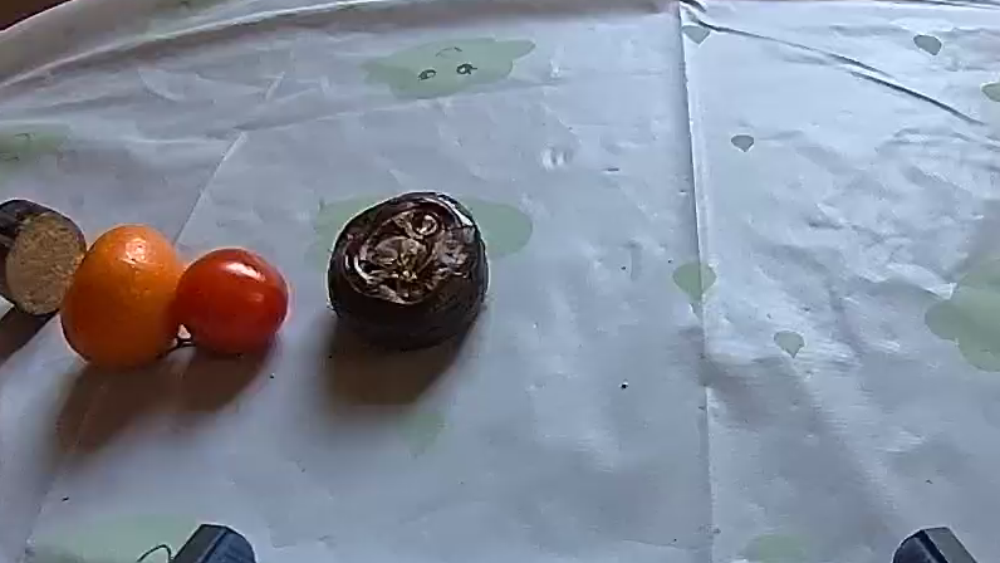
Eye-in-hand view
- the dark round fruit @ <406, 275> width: 3.9 centimeters
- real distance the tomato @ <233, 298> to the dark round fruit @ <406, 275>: 4.8 centimeters
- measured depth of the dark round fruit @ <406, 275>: 18.0 centimeters
